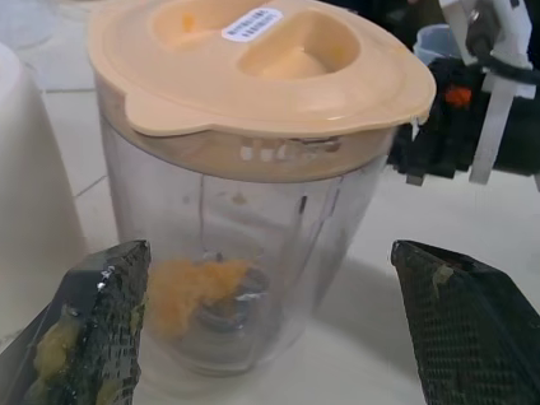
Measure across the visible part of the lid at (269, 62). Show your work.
Physical size ~ 12.2 cm
Edge pixels: (92, 60), (423, 65)
Size in pixels = sqrt((423 - 92)**2 + (65 - 60)**2) = 331 px
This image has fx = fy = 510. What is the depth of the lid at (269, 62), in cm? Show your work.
Depth = focal length * physical size / size in pixels = 510 * 12.2 / 331 = 18.8 cm
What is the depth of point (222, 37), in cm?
18.4
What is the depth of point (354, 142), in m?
0.17
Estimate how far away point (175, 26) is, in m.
0.21
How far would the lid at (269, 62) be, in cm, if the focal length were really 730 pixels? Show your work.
Depth = focal length * physical size / size in pixels = 730 * 12.2 / 331 = 26.9 cm
